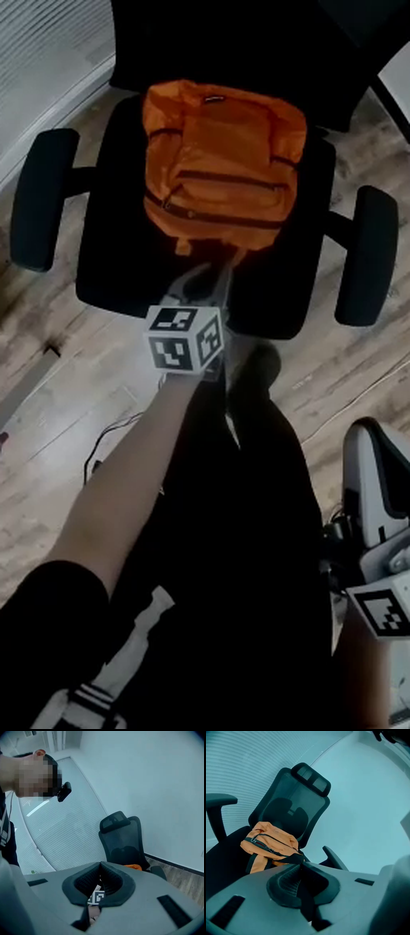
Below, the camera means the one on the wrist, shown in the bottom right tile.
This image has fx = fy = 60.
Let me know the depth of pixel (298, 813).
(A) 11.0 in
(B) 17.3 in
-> B
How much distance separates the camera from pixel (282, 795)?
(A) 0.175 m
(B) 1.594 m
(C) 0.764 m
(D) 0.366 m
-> D
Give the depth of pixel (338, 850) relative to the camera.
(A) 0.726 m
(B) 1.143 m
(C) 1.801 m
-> A
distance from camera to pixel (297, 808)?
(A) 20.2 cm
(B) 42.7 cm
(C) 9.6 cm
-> B
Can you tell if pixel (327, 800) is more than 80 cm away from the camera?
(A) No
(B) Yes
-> A
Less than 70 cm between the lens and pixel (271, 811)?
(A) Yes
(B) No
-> A
